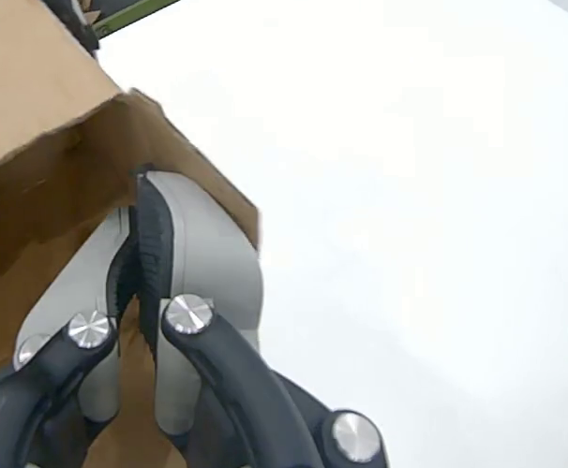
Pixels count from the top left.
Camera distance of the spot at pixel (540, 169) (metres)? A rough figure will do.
0.34 meters
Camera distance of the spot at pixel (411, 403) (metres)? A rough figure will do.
0.28 meters
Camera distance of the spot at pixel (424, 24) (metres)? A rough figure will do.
0.43 meters
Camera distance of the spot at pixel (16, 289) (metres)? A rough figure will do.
0.15 meters
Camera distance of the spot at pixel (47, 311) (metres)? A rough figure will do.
0.08 meters
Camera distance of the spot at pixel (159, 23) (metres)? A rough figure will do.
0.50 meters
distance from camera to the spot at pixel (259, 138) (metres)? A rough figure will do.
0.39 meters
